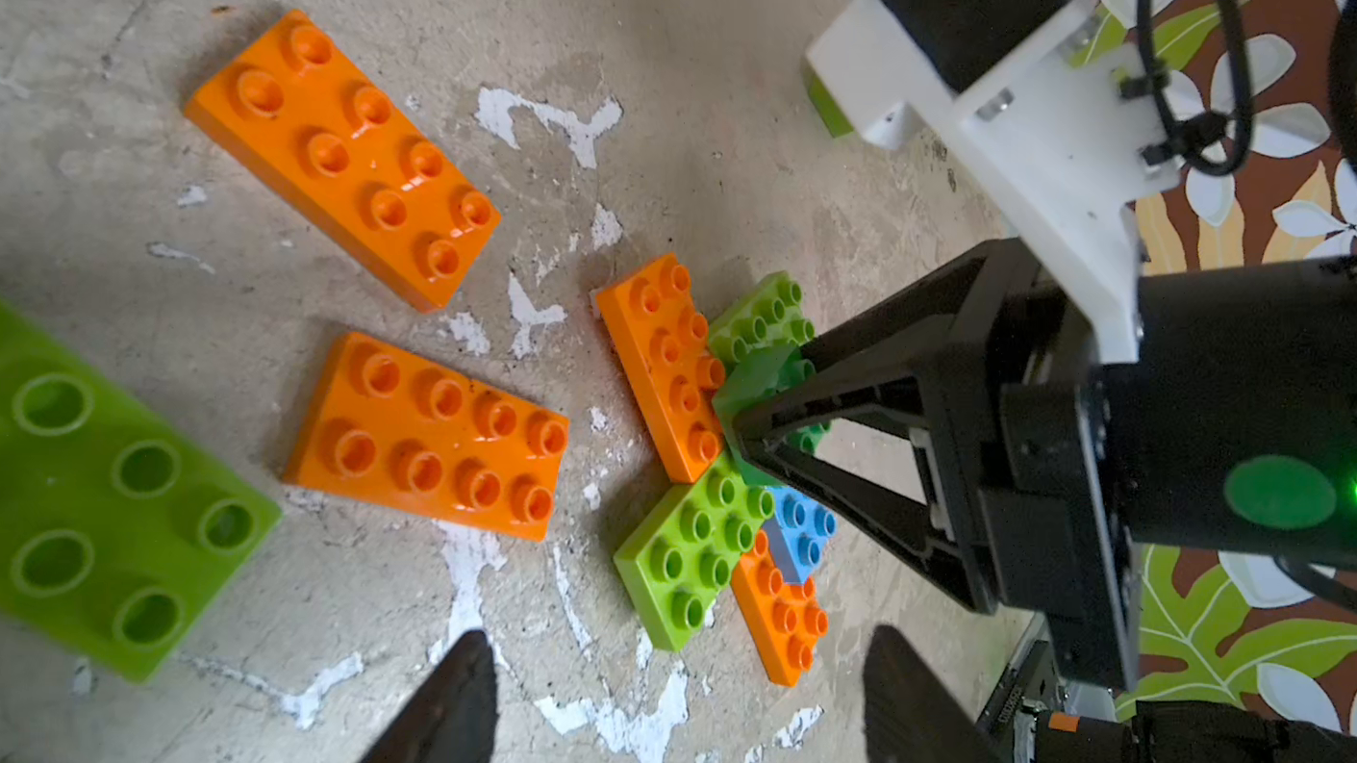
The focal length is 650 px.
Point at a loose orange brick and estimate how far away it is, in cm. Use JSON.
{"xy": [427, 432], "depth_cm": 15.1}
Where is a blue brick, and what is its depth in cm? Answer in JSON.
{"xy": [802, 531], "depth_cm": 24.7}
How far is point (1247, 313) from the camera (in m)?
0.127
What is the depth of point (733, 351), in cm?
23.0
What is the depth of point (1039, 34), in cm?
12.5
